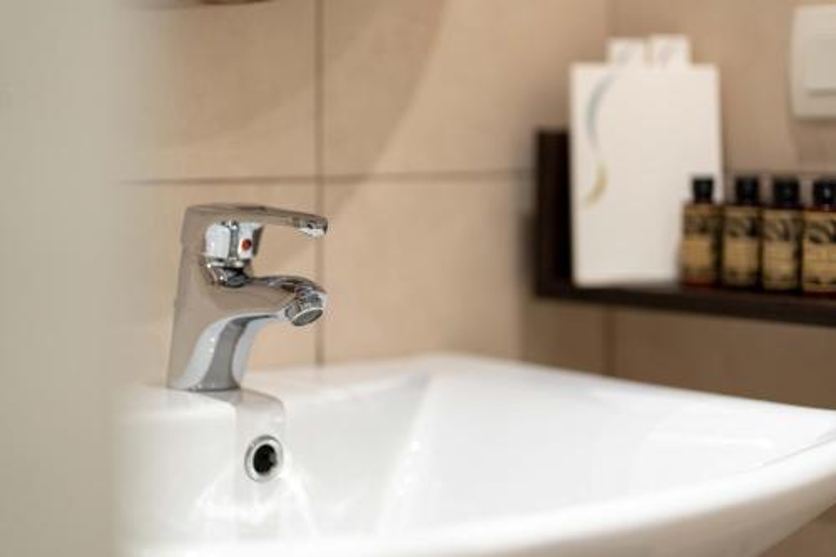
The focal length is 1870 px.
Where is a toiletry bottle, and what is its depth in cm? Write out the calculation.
Pixel: (783, 236)
Opposite edges: (779, 290), (788, 176)
Size in pixels = √((788 − 779)² + (290 − 176)²) = 114 px
Actual size ≈ 9.1 cm
Depth = focal length × actual size ÷ size in pixels = 1870 × 9.1 ÷ 114 = 149.3 cm
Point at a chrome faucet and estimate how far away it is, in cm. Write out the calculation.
Pixel: (231, 293)
Opposite edges: (194, 390), (265, 208)
Size in pixels = √((265 − 194)² + (390 − 208)²) = 195 px
Actual size ≈ 14.0 cm
Depth = focal length × actual size ÷ size in pixels = 1870 × 14.0 ÷ 195 = 134.3 cm
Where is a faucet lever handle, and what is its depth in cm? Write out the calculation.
Pixel: (239, 229)
Opposite edges: (181, 236), (326, 221)
Size in pixels = √((326 − 181)² + (236 − 221)²) = 146 px
Actual size ≈ 10.4 cm
Depth = focal length × actual size ÷ size in pixels = 1870 × 10.4 ÷ 146 = 133.2 cm
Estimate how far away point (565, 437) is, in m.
1.404
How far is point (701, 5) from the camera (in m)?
1.665
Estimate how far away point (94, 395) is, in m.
0.704
